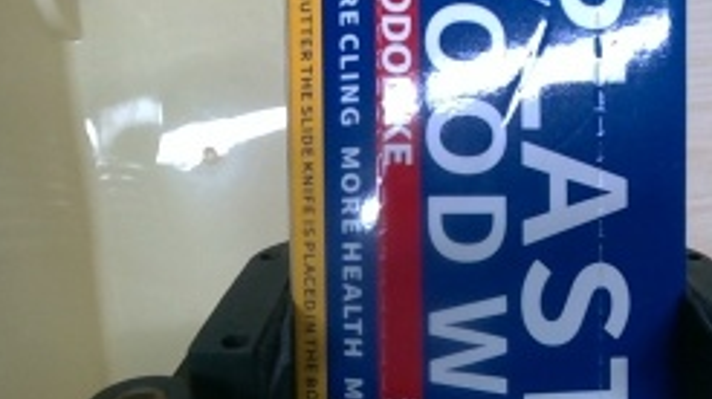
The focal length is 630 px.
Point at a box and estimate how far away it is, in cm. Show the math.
Position in the image: (484, 15)
Edges: (293, 244), (681, 244)
Size in the image = 681 - 293 = 388 px
Real size ≈ 5.3 cm
Depth = focal length · real size / size in the image = 630 · 5.3 / 388 = 8.6 cm
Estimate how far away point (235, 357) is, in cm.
7.1
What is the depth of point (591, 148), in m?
0.084
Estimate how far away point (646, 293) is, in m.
0.086
